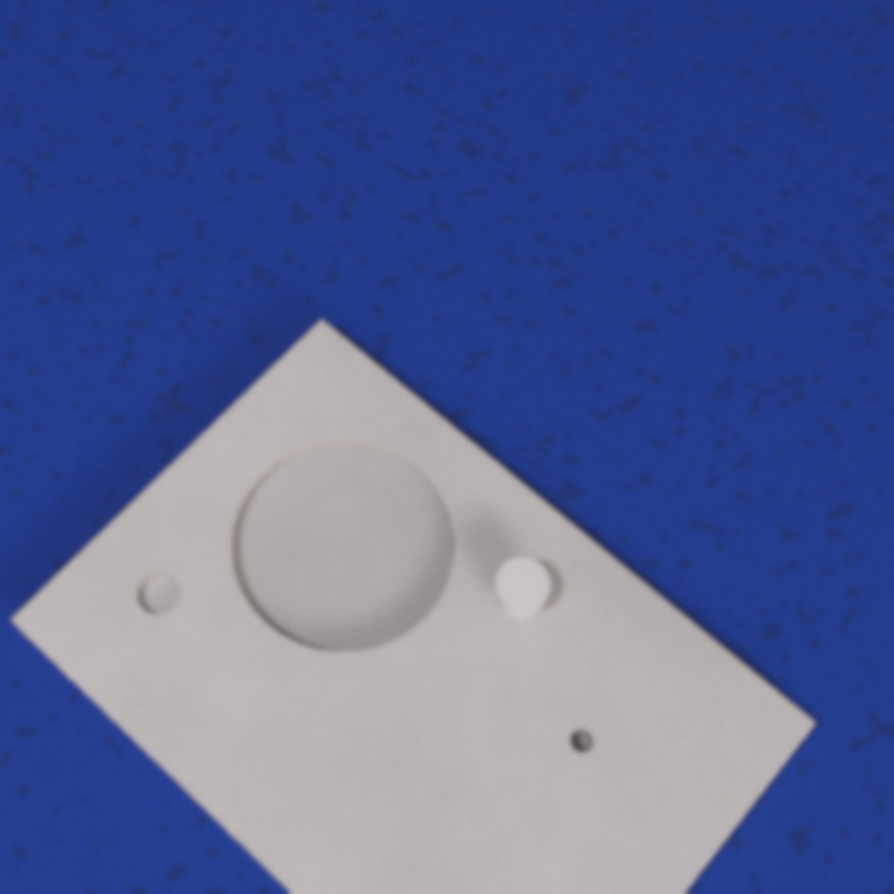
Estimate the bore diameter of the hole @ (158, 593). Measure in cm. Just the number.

1

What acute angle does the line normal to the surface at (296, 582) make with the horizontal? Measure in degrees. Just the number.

90

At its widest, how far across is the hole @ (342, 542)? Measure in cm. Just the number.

5

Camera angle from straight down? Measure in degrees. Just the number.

23

